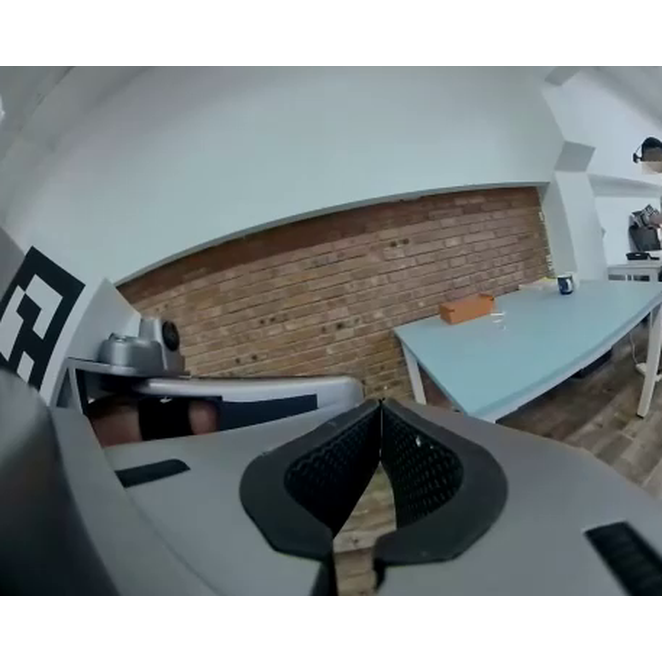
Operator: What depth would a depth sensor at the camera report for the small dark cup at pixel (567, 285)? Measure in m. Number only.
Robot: 0.646
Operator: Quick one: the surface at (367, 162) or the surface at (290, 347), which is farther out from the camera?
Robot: surface at (290, 347)
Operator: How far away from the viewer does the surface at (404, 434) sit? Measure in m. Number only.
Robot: 0.091
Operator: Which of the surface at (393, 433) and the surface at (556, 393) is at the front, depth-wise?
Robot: surface at (393, 433)
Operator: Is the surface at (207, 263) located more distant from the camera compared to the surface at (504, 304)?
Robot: Yes
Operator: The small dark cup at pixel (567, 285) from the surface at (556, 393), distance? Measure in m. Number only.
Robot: 0.888
